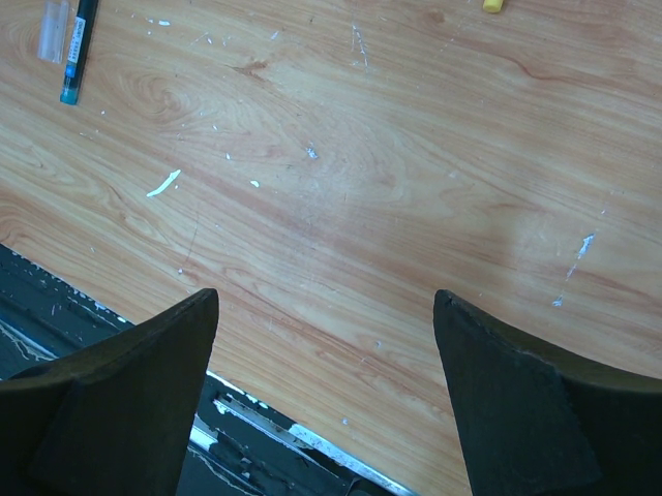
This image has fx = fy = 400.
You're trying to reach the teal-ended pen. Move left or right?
Left.
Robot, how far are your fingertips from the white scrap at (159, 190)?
18.4cm.
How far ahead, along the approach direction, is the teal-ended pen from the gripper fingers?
21.2cm.
